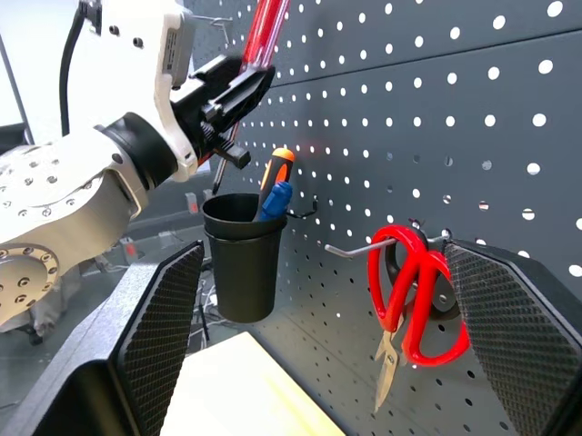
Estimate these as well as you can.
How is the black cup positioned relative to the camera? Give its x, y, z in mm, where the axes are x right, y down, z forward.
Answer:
-38, 24, 322
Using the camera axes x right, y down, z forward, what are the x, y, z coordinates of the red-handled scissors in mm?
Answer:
86, 29, 223
